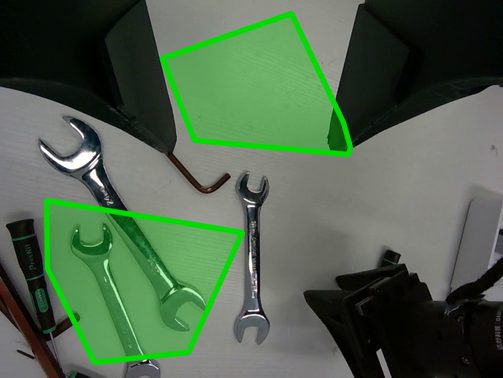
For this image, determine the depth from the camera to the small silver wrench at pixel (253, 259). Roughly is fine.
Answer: Roughly 32 cm.
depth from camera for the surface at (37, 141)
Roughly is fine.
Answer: 26 cm from the camera.
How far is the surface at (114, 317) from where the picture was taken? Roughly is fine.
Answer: Looks like 28 cm.
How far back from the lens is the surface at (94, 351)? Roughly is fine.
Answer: Close to 28 cm.
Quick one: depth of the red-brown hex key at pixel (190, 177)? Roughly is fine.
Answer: It's about 30 cm away.
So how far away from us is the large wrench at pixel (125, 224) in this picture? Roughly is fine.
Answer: It's roughly 28 cm from the lens.
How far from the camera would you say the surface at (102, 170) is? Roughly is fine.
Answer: Looks like 27 cm.
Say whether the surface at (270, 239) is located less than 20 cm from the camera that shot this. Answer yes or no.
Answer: No.
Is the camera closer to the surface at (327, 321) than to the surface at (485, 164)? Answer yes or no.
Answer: Yes.
